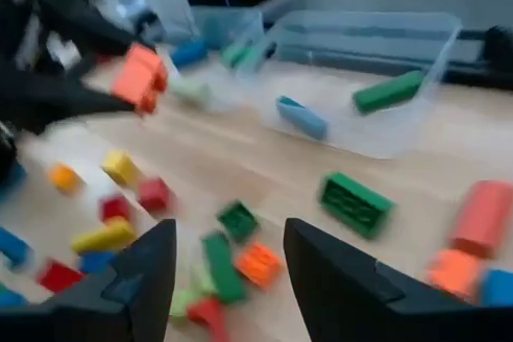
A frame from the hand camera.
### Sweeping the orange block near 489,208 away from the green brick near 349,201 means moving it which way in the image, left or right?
right

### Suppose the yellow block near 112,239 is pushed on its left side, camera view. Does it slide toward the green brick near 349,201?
yes

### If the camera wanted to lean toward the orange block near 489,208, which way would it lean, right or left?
right

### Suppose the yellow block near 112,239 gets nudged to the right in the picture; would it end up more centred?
yes

